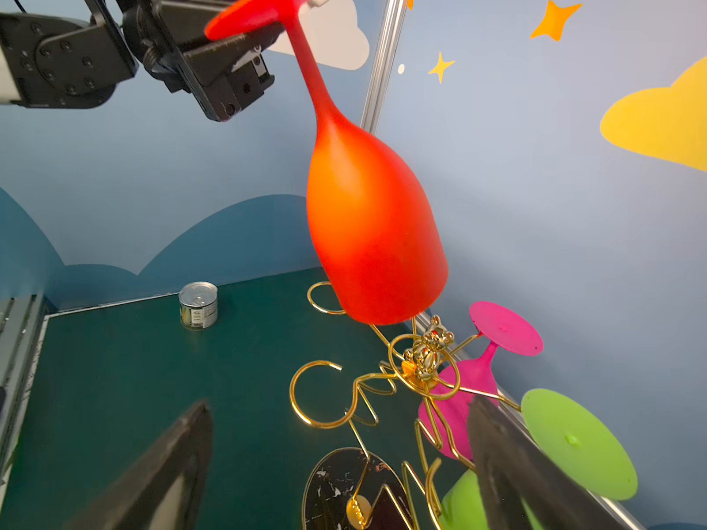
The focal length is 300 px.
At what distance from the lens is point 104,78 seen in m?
0.21

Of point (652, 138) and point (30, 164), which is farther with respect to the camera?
point (30, 164)

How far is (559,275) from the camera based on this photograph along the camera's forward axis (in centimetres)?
50.5

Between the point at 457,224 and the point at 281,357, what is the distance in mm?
447

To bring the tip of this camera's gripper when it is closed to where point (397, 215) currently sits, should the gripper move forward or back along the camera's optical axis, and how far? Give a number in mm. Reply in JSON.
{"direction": "forward", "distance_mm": 58}

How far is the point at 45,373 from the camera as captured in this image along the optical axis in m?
0.47

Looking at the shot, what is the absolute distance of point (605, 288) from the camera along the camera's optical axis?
46.3 centimetres

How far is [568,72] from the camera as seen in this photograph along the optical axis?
44.3 centimetres

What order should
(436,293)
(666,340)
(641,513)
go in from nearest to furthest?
(436,293) → (666,340) → (641,513)

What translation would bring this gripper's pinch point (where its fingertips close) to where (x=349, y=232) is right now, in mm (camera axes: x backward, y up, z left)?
(-59, 60, -5)

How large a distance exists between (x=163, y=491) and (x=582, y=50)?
0.61 metres

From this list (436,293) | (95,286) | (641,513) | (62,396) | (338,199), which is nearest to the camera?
(338,199)

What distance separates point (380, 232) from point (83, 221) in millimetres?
694

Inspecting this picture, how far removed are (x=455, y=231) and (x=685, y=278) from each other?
1.060 ft

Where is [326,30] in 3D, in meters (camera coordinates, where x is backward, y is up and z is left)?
(-0.620, 0.484, 0.061)

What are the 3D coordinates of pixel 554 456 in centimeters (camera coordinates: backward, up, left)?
(-23.0, -12.6, -14.1)

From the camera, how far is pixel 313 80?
5.55 inches

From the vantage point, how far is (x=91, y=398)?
1.510ft

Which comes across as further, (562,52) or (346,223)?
(562,52)

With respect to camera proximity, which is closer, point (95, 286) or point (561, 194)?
point (561, 194)

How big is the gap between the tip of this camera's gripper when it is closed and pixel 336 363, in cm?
55.8

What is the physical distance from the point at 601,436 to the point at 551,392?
0.125 feet

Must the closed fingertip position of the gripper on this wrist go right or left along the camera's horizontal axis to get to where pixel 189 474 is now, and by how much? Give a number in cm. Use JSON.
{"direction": "left", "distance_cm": 3.8}

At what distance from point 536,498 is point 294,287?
75.5 cm

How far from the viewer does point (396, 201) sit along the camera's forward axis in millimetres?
154

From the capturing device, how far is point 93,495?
0.38 m

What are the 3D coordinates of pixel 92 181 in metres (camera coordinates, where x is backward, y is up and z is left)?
(-0.533, 0.152, 0.507)
